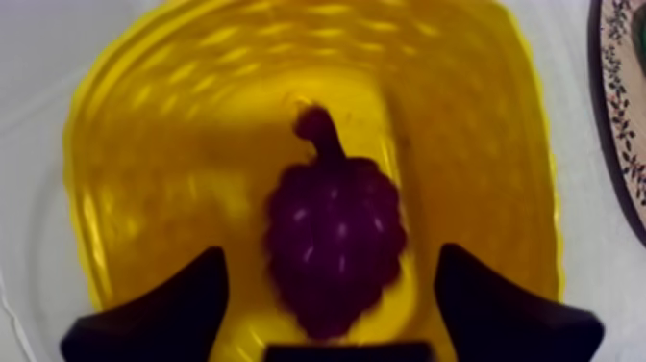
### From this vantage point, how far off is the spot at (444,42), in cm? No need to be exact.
Roughly 16 centimeters.

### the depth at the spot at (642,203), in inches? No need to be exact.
It's 8 inches away.

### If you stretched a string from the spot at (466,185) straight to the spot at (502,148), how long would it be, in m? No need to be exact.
The distance is about 0.04 meters.

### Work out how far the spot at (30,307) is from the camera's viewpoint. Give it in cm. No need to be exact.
That's 26 centimeters.

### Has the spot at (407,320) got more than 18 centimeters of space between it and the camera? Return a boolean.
True

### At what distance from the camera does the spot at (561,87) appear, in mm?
It's roughly 223 millimeters from the lens.

